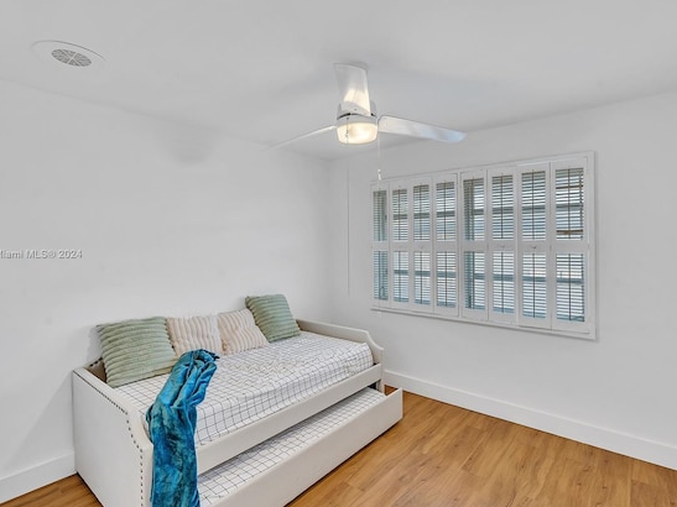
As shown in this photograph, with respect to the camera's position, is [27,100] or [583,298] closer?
[27,100]

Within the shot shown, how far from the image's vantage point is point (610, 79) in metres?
2.32

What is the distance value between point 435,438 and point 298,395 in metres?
1.17

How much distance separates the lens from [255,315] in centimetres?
339

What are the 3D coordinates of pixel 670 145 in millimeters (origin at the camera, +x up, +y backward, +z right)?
(710, -2547, 2165)

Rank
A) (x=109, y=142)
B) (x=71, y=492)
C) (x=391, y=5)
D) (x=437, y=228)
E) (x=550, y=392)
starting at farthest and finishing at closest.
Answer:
(x=437, y=228), (x=550, y=392), (x=109, y=142), (x=71, y=492), (x=391, y=5)

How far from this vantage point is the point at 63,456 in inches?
89.3

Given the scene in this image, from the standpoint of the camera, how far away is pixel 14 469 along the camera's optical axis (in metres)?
2.08

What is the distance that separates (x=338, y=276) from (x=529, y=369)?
6.91ft

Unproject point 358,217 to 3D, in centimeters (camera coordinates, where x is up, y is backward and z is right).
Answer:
(41, -415, 21)

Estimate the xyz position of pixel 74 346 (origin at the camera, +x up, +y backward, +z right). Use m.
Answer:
(-0.62, -2.35, -1.74)

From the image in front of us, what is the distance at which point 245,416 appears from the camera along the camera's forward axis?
2.10 m

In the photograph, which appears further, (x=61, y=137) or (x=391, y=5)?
(x=61, y=137)

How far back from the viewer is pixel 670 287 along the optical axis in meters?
2.57

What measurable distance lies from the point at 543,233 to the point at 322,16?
92.7 inches

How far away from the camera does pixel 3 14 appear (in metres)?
1.48

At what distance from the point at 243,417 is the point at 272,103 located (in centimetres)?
204

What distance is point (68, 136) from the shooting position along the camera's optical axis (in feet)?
7.67

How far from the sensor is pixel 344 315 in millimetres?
4300

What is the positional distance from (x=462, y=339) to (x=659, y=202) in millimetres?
1733

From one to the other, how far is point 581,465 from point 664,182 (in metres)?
1.96

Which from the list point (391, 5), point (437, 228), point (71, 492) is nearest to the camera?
point (391, 5)

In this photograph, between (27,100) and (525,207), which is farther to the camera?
(525,207)
